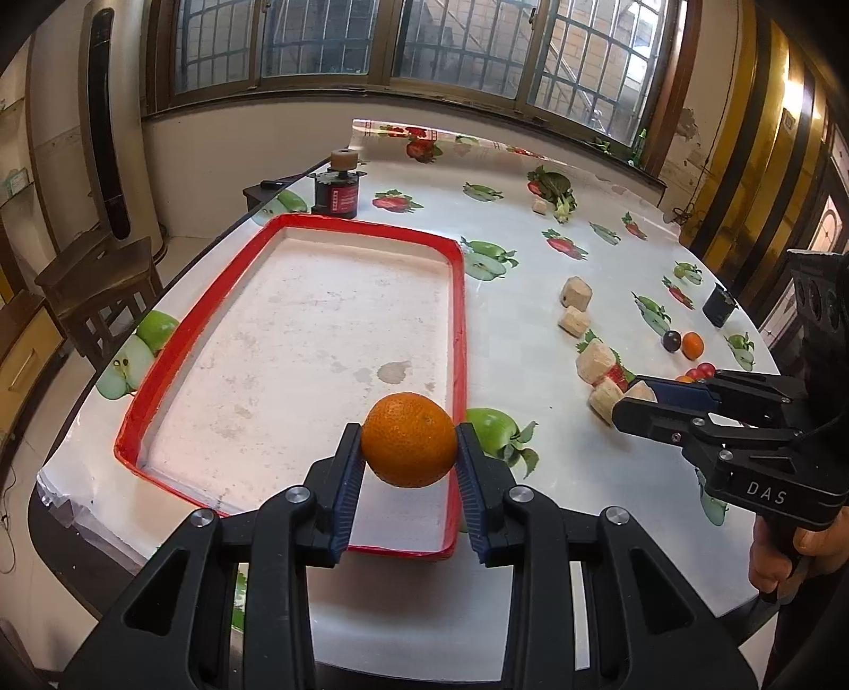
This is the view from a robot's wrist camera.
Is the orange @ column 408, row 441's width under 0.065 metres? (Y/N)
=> Y
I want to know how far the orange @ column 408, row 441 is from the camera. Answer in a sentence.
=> The distance between the camera and the orange @ column 408, row 441 comes out to 0.103 metres.
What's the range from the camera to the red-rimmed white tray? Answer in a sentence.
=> The z-distance from the camera to the red-rimmed white tray is 0.268 metres.
